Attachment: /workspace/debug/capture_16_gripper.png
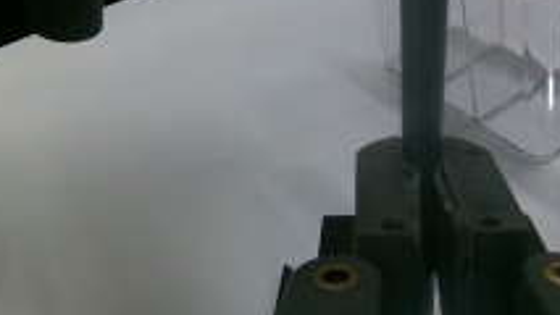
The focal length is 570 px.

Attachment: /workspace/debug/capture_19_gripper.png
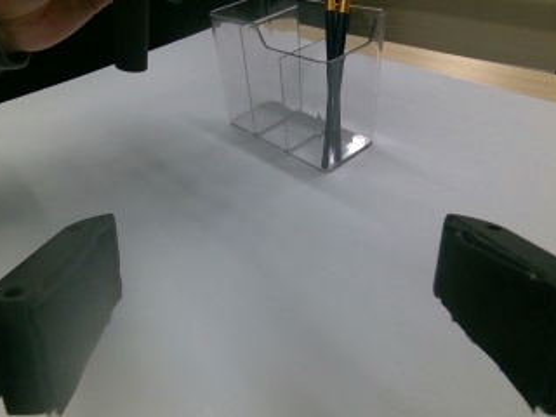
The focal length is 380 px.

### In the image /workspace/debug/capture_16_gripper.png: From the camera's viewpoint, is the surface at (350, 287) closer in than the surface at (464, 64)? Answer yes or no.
Yes.

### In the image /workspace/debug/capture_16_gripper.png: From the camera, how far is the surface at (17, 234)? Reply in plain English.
The surface at (17, 234) is at a depth of 12.4 inches.

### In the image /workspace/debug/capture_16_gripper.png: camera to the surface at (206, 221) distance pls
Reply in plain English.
The surface at (206, 221) is at a depth of 10.9 inches.

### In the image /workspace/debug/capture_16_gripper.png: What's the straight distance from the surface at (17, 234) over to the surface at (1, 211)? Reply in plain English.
A string stretched from the surface at (17, 234) to the surface at (1, 211) would measure 1.1 inches.

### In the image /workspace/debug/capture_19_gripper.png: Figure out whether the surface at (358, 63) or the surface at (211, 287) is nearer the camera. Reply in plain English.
Looking at the surface at (211, 287) and the surface at (358, 63), what sits nearer the lens is the surface at (211, 287).

